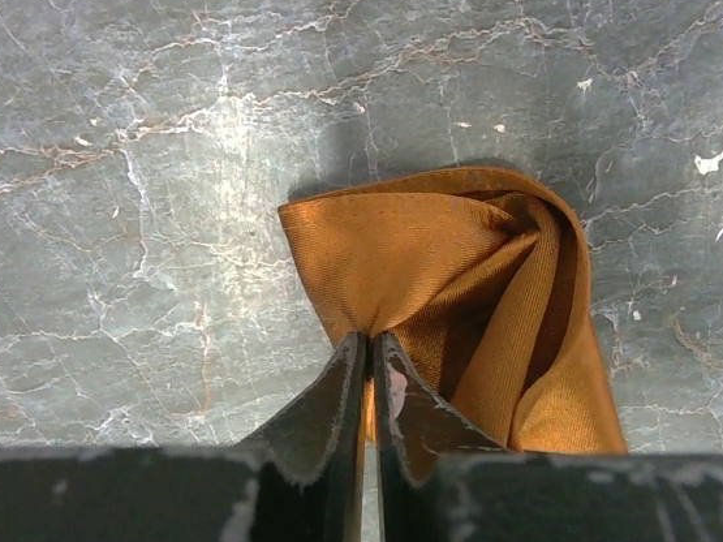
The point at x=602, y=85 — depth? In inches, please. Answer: The distance from the camera to the point at x=602, y=85 is 6.2 inches.
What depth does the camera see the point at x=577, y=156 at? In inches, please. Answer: Along the camera's viewing axis, the point at x=577, y=156 is 6.5 inches out.
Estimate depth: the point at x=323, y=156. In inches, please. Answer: The point at x=323, y=156 appears at a camera distance of 6.5 inches.
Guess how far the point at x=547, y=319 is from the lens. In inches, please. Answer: The point at x=547, y=319 lies at roughly 6.2 inches from the camera.
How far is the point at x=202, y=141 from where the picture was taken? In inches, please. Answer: From the lens, the point at x=202, y=141 is about 6.4 inches away.
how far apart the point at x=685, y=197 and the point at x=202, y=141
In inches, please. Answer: The distance of the point at x=685, y=197 from the point at x=202, y=141 is about 5.7 inches.
